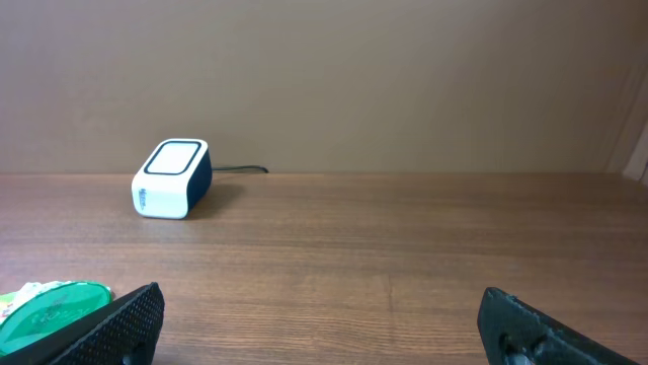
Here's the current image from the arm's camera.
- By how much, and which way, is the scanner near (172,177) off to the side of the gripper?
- 8.7 inches to the left
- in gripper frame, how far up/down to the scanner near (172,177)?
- 4.9 inches down
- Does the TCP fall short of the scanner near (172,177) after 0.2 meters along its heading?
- yes
